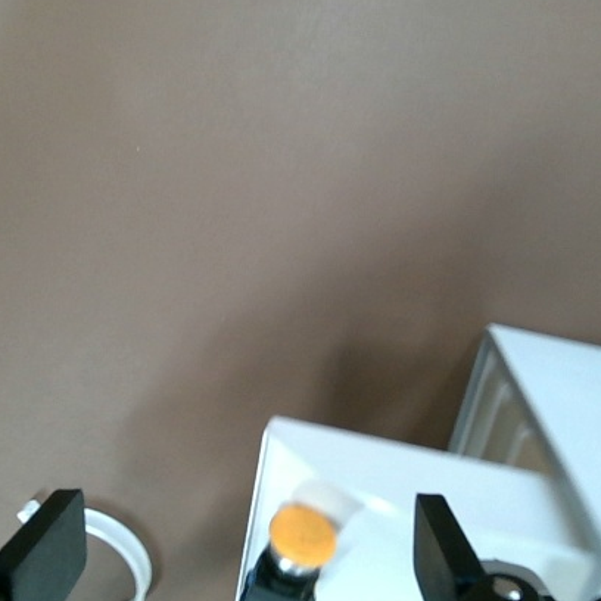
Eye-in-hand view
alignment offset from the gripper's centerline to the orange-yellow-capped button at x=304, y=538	2 centimeters to the right / 8 centimeters down
